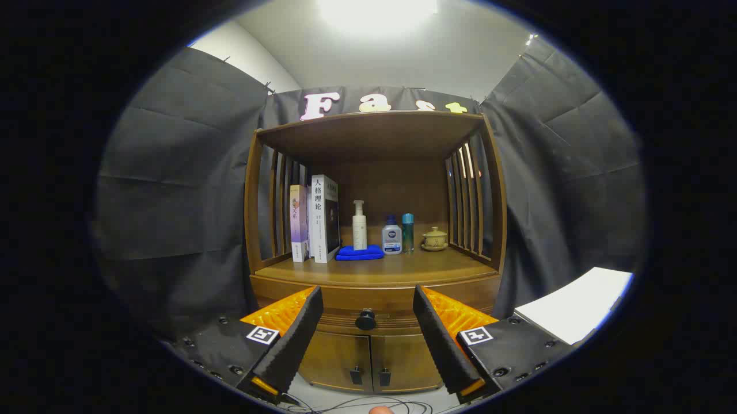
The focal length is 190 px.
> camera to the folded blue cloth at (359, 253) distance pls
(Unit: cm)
51.8 centimetres
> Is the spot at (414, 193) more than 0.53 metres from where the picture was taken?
yes
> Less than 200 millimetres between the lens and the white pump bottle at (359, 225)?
no
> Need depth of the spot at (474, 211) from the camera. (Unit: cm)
45.9 centimetres
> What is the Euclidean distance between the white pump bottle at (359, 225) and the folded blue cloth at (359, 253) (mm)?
104 millimetres
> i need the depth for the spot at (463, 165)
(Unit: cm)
51.4 centimetres
